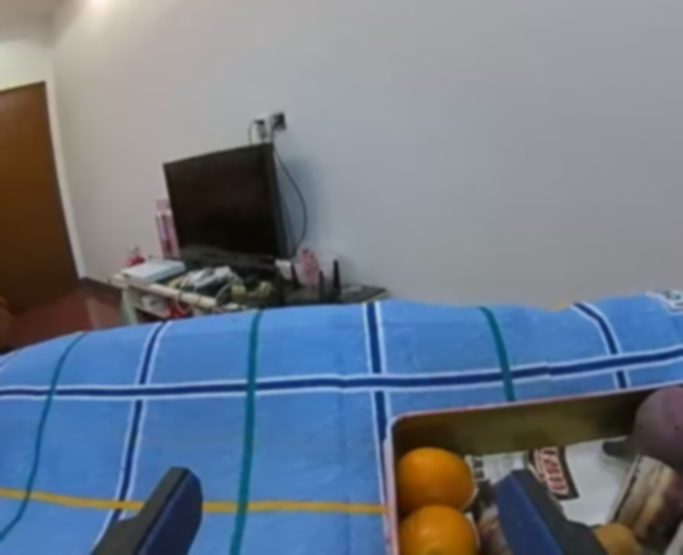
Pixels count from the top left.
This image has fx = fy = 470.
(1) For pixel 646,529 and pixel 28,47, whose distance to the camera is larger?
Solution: pixel 28,47
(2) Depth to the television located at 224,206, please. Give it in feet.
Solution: 6.3
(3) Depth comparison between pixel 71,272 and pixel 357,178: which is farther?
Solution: pixel 71,272
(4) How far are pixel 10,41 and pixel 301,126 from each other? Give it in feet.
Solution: 12.3
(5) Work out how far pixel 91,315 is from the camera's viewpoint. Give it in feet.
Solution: 10.9
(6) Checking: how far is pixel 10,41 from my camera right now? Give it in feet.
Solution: 10.5
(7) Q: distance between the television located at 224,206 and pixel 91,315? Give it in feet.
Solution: 7.0
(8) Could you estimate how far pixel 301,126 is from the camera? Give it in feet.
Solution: 5.6
